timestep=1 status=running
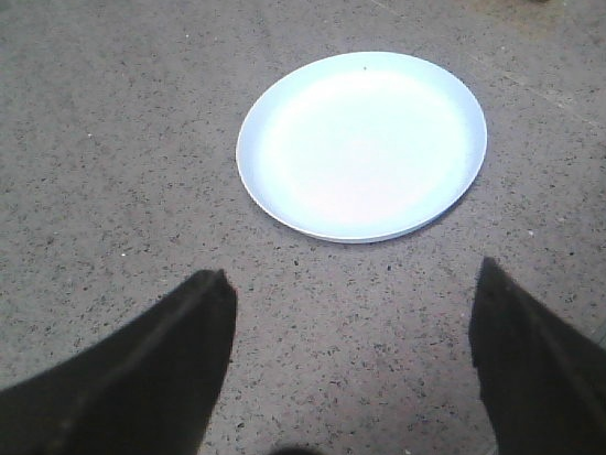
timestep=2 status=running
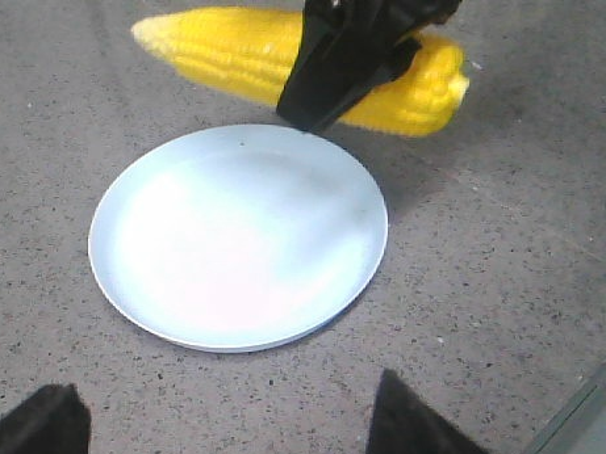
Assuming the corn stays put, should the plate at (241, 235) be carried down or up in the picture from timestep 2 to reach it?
up
